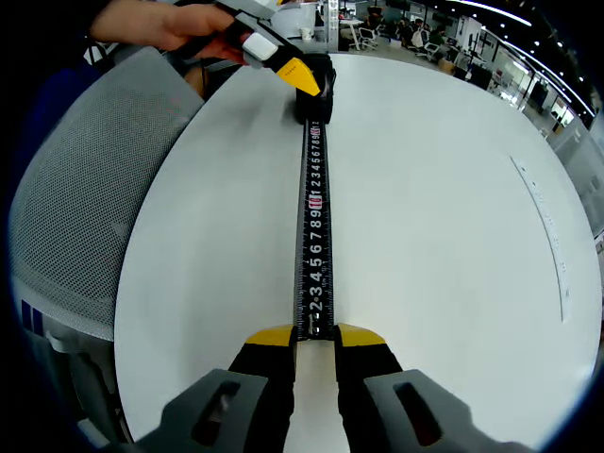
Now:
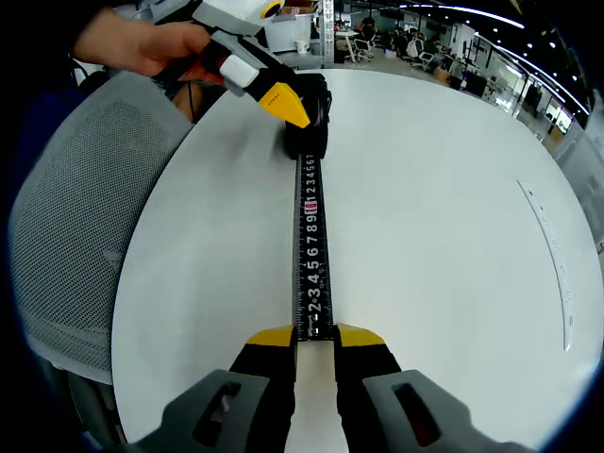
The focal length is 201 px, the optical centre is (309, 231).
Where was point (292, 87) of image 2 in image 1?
[304, 62]
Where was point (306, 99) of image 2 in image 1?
[315, 73]
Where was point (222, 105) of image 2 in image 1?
[235, 81]
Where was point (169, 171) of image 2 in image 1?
[183, 139]
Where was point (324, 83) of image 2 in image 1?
[330, 62]
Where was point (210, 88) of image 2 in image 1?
[215, 73]
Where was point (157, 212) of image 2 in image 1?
[171, 174]
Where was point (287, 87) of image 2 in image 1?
[301, 62]
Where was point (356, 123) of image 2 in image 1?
[359, 101]
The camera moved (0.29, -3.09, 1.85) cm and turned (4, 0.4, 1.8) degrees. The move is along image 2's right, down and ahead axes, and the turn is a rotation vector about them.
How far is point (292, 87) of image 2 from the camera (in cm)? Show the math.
Match in image 1: (304, 62)
Lens distortion: too large to triangulate
Estimated depth ≈ 15.2 cm
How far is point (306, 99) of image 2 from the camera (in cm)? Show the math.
Match in image 1: (315, 73)
Lens distortion: too large to triangulate
Estimated depth ≈ 16.2 cm
